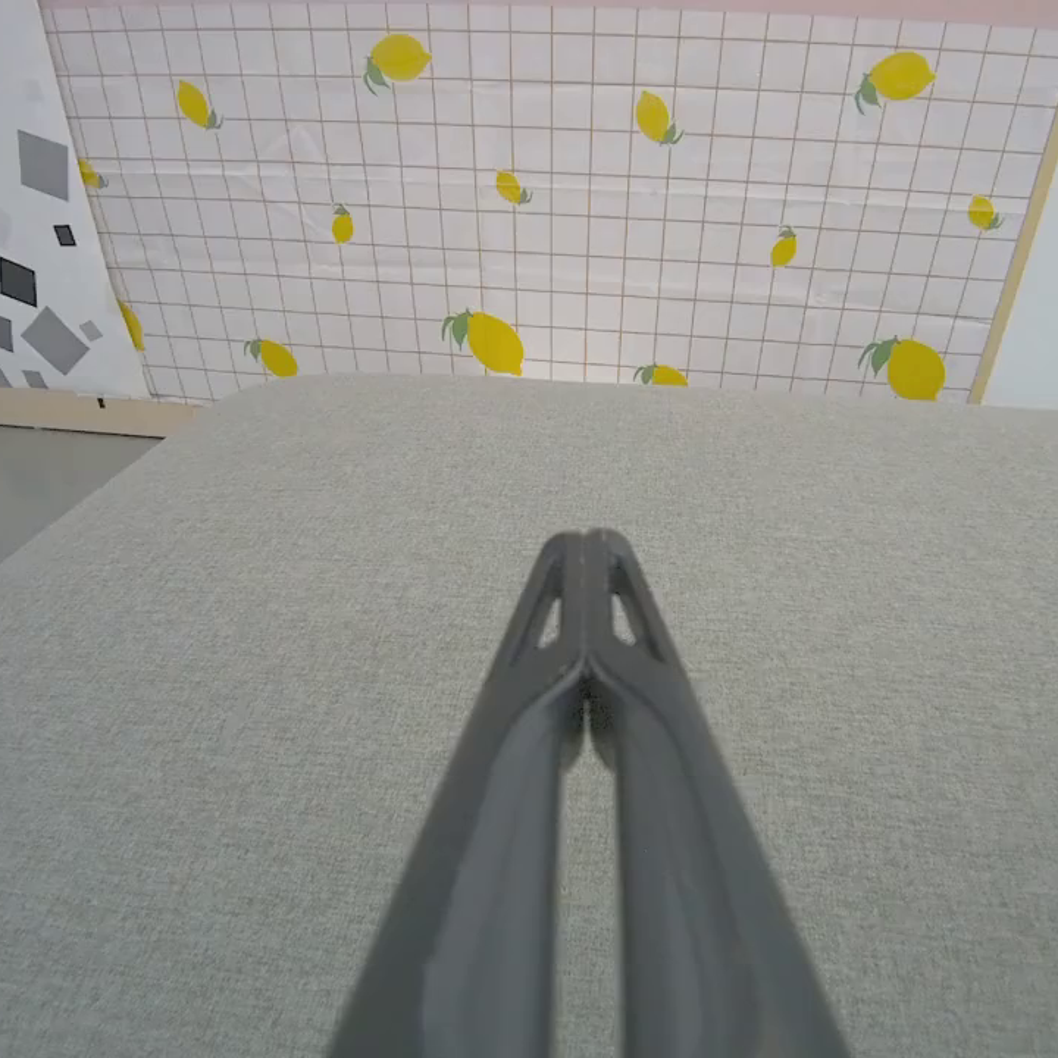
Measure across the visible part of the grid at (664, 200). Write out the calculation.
True size ≈ 125.4 cm
Edge pixels: (93, 202), (1028, 200)
Size in pixels = √((1028 − 93)² + (202 − 200)²) = 935 px
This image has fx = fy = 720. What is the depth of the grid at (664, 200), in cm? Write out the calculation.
Distance = focal length × true size / size in pixels = 720 × 125.4 / 935 = 96.6 cm
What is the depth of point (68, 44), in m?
0.897
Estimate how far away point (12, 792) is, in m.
0.242
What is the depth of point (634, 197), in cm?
92.9
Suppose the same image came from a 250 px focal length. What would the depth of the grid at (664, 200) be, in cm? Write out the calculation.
Distance = focal length × true size / size in pixels = 250 × 125.4 / 935 = 33.5 cm
